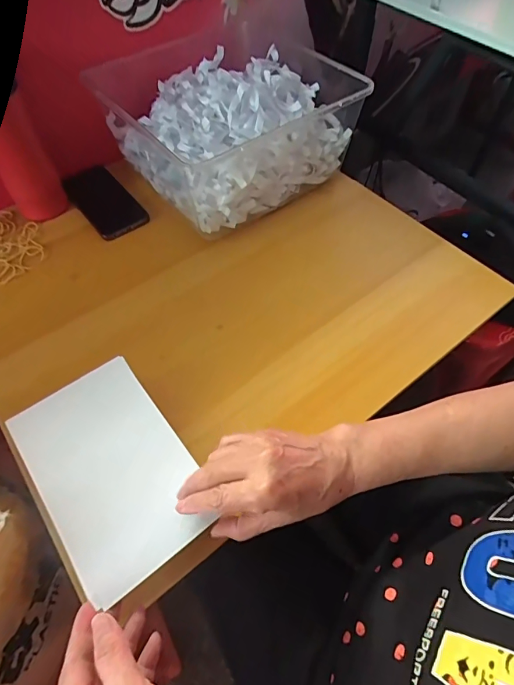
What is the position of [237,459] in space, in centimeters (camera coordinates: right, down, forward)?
(-1.6, 9.3, 32.5)

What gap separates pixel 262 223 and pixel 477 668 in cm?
52.3

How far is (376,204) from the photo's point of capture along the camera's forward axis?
2.005ft

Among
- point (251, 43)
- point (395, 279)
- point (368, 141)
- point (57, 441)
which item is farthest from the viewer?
point (368, 141)

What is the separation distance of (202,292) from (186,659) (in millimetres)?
757

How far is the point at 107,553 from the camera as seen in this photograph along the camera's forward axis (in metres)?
0.342

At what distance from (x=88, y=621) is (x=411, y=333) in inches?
16.85

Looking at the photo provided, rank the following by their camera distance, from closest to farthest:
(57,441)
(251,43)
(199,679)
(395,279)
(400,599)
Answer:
(400,599), (57,441), (395,279), (251,43), (199,679)

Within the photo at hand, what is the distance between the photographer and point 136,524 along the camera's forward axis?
13.99 inches

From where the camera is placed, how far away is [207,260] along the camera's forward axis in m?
0.549

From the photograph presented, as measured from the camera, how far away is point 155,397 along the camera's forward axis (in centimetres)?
45.2

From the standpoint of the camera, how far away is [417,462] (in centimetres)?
34.8

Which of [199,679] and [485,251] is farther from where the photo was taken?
[199,679]

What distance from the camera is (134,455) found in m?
0.381

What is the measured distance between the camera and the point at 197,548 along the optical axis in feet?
1.125

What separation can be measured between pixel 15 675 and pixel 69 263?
464 mm

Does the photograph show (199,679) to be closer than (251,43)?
No

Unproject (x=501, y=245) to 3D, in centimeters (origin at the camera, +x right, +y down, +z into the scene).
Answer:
(42.0, -16.7, 70.6)

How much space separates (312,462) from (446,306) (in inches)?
12.10

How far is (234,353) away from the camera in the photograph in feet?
1.618

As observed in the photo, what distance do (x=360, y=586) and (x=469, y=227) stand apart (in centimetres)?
60.4

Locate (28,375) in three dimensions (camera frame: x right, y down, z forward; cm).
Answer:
(-26.2, 3.8, 47.3)
